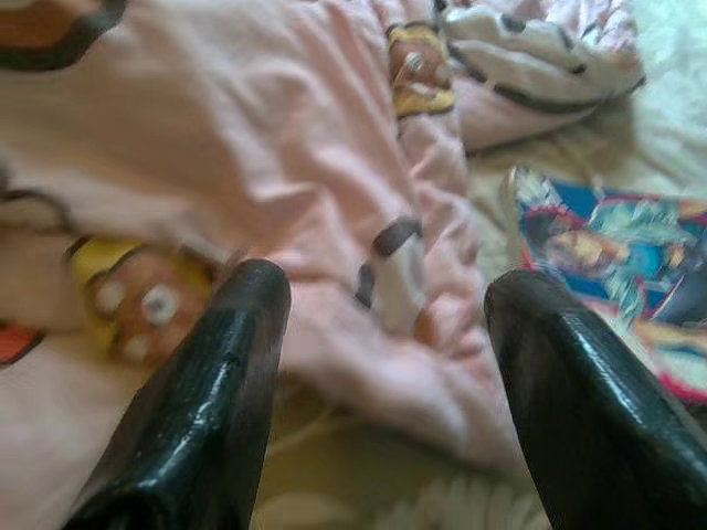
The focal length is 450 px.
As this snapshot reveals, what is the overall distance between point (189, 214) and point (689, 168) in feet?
1.279

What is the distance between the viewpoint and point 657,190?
0.345 m

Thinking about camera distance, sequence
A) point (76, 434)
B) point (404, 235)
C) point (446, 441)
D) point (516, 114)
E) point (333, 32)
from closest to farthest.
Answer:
point (76, 434), point (446, 441), point (404, 235), point (333, 32), point (516, 114)

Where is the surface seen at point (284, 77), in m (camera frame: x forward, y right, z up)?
(0.226, -0.037, 0.095)

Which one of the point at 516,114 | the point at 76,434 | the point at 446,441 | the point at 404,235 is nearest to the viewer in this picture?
the point at 76,434

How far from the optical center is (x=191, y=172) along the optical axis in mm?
196

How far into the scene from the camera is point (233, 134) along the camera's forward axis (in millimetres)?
203

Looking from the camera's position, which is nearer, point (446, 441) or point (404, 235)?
point (446, 441)

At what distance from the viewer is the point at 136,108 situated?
0.191 meters

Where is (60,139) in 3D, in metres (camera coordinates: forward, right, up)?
(0.185, -0.124, 0.053)

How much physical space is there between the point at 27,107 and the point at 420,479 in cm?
23.3

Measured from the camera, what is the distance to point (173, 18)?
20.0cm

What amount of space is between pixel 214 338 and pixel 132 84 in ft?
0.555

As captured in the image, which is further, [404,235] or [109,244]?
[404,235]

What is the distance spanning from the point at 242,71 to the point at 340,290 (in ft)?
0.381

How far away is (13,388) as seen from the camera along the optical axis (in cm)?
16.9

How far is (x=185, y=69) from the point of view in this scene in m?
0.196

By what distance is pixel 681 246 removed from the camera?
0.295 meters

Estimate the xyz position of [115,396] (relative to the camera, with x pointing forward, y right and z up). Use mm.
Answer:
(177, -96, -52)

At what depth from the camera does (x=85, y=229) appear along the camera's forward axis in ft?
0.601

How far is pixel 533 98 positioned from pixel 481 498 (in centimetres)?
26.9

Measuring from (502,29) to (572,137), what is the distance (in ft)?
0.336

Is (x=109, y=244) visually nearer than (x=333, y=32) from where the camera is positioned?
Yes
